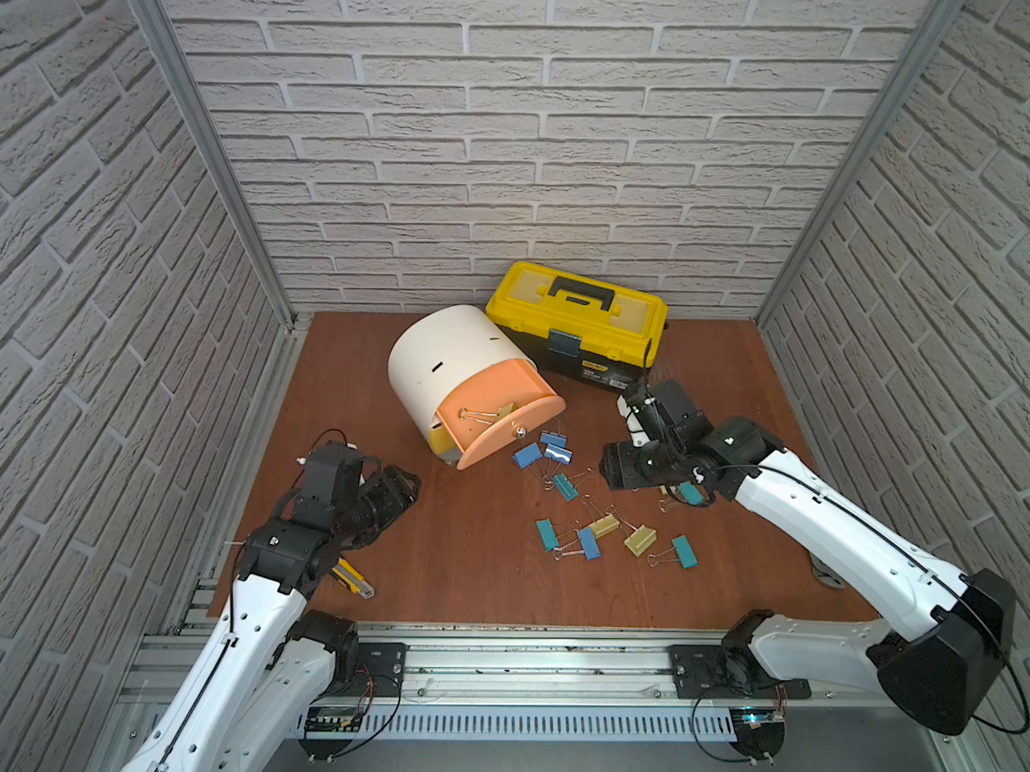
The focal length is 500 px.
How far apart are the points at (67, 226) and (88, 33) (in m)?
0.266
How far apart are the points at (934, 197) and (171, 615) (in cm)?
141.8
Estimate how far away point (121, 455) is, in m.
0.721
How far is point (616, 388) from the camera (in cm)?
106.1
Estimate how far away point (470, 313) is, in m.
0.935
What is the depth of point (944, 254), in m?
0.754
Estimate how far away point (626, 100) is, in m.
0.870
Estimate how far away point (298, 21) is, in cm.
77.4
